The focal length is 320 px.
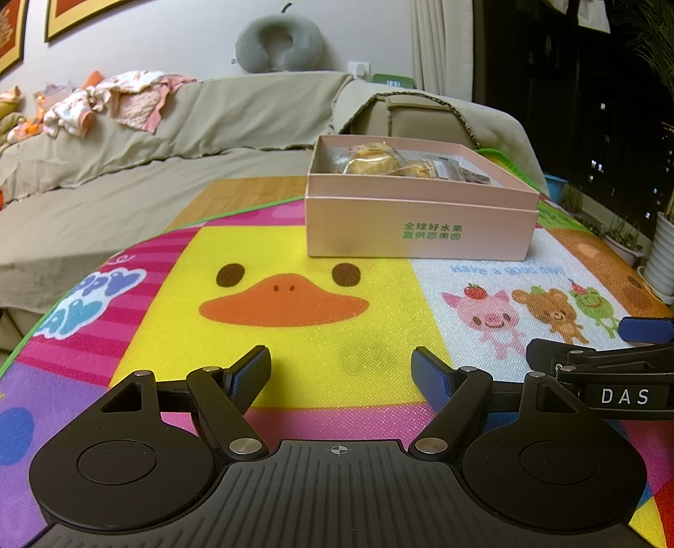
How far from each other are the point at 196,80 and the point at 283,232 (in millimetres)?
1009

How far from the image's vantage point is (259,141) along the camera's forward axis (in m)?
0.937

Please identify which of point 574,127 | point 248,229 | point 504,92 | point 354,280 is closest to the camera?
point 354,280

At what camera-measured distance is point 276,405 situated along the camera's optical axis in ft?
0.452

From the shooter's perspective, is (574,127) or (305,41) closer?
(305,41)

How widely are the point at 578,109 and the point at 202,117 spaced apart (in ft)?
8.831

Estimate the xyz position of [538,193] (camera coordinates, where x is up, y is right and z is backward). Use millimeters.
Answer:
(71, 166, -216)

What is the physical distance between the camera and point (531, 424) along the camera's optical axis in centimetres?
6.0

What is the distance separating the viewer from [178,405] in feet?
0.279

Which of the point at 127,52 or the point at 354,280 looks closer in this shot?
the point at 354,280

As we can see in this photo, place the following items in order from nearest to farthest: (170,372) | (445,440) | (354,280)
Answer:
(445,440)
(170,372)
(354,280)

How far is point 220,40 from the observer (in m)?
0.886

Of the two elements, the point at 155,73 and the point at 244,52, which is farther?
the point at 244,52

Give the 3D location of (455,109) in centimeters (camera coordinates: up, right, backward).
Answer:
(26.0, 18.1, -41.2)

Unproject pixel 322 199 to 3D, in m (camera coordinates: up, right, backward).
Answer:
(0.056, -0.011, -0.218)

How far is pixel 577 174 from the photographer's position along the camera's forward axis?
190.1 centimetres

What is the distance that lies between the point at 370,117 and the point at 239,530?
1.989 ft

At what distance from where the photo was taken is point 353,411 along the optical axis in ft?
0.449

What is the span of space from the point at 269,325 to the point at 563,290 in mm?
233

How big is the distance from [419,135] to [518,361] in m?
0.387

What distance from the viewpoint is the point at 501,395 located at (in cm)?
8.5

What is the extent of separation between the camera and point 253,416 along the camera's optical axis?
0.132 m

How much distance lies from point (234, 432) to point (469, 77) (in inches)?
36.06
